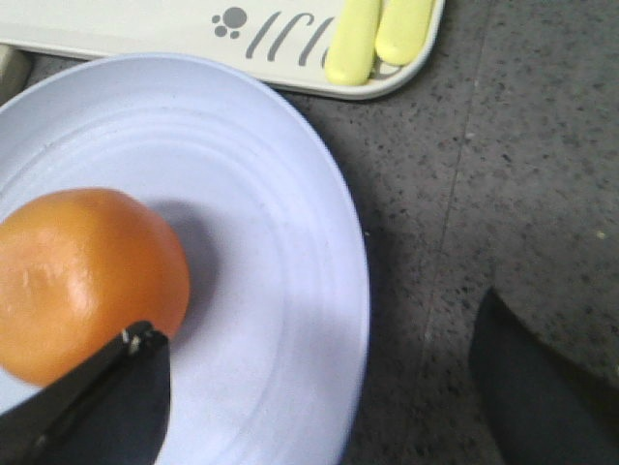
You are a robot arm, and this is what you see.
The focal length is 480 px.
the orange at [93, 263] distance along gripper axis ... 5 cm
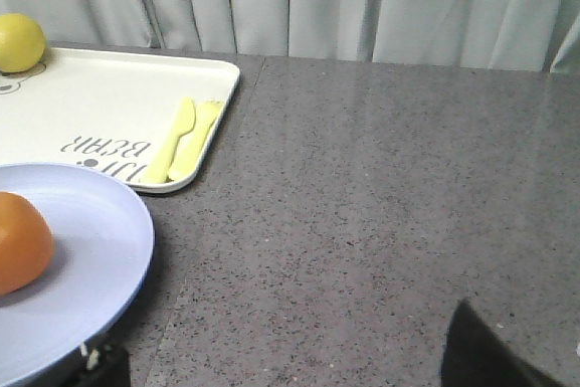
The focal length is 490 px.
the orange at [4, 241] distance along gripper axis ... 20 cm
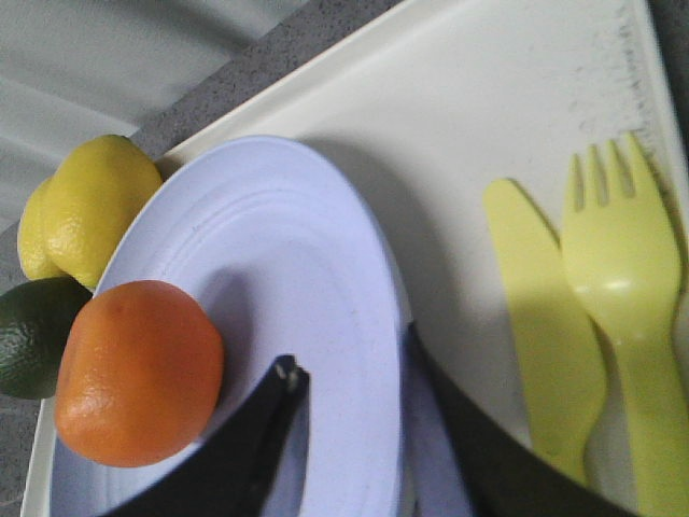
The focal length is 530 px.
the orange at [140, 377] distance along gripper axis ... 6 cm
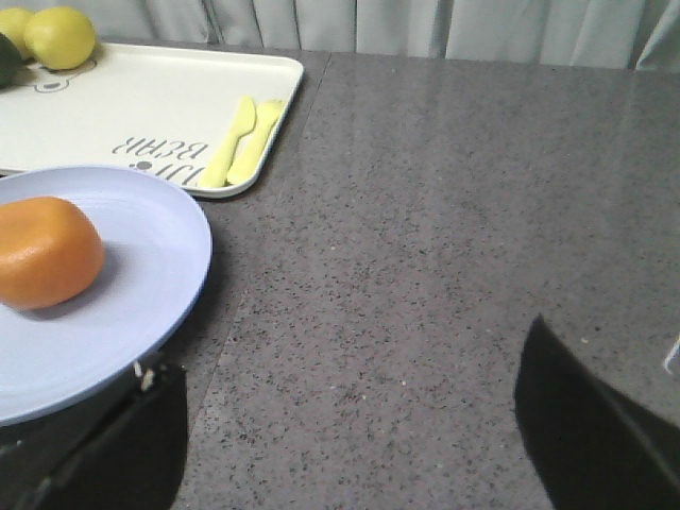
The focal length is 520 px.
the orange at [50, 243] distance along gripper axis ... 20 cm
